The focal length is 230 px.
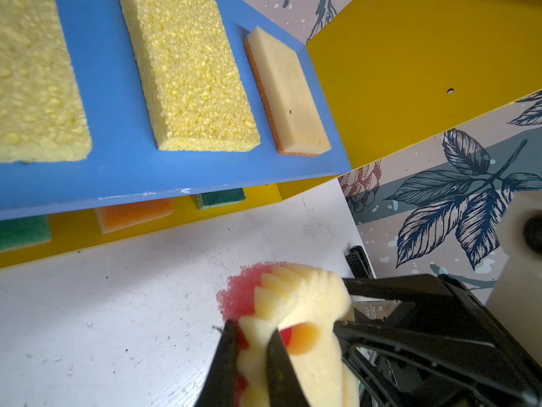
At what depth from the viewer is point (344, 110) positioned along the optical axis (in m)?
0.343

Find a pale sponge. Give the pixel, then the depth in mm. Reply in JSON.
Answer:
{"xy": [291, 92], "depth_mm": 223}

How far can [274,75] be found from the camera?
0.210m

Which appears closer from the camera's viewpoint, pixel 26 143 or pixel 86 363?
pixel 26 143

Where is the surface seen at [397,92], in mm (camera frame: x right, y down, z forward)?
(158, -132, 303)

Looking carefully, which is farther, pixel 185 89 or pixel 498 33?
pixel 498 33

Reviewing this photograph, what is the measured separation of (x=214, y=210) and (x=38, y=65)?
235 mm

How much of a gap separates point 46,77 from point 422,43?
1.167ft

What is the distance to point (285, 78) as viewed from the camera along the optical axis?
22.3 centimetres

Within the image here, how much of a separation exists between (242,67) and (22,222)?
210 millimetres

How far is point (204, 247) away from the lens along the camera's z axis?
0.290 meters

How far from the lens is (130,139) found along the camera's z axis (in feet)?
0.366

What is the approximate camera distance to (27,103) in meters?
0.073

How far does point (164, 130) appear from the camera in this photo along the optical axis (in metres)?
0.115

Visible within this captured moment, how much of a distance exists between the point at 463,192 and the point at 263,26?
584 millimetres

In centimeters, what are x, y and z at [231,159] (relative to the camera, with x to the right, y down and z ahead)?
(-3.0, -3.0, 16.3)

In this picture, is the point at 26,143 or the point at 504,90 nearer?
the point at 26,143

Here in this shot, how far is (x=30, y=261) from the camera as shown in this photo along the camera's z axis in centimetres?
16.5
